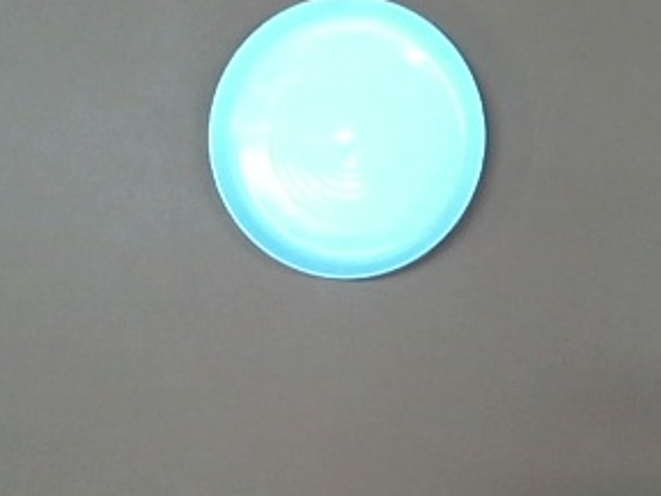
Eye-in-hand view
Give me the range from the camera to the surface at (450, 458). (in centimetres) The depth is 61.1 cm.
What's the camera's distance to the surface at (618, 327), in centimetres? Roughly 59.6 cm.
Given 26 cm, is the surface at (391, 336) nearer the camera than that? No
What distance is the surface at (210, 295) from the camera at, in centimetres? 63.7 cm or so.
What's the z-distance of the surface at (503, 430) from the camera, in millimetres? 606 mm from the camera.
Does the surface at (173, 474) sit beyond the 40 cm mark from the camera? Yes
